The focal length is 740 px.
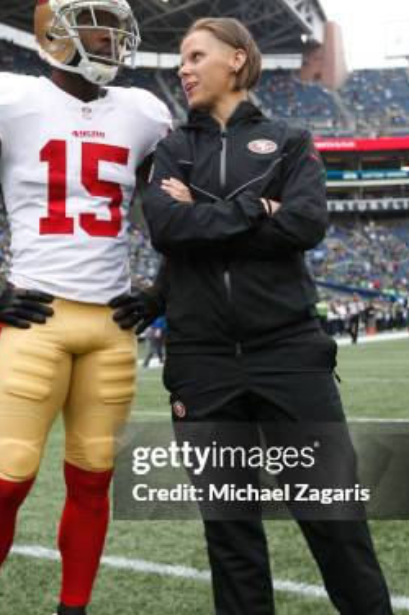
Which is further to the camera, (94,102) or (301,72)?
(301,72)

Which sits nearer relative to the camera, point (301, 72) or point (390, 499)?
point (390, 499)

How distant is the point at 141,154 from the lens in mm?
2387

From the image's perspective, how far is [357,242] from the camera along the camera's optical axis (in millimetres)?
46274

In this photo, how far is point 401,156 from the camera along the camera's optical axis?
163 ft

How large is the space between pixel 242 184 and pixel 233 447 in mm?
739

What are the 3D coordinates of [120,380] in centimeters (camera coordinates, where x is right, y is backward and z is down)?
(-26, -226, 22)

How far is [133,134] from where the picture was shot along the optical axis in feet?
7.60

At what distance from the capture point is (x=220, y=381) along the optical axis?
205cm

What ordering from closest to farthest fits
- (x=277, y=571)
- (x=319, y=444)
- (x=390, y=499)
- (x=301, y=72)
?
(x=319, y=444)
(x=390, y=499)
(x=277, y=571)
(x=301, y=72)

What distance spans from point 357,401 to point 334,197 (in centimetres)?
4417

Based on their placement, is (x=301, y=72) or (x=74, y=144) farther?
(x=301, y=72)

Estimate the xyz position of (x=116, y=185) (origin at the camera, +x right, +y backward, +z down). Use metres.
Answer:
(-0.27, -2.28, -0.37)

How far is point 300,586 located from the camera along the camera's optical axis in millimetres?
2839

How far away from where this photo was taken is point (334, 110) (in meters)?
48.5

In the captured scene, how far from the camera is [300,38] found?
42.6m

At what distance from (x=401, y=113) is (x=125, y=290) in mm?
50496

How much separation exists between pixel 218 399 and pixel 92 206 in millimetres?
697

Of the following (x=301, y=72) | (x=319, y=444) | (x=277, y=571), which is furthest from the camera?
(x=301, y=72)

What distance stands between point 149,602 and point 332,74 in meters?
47.1

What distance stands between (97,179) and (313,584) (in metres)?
1.74

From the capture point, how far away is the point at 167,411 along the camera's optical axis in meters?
7.32

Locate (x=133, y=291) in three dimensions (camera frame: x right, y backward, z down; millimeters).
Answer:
(-222, -2318, -49)
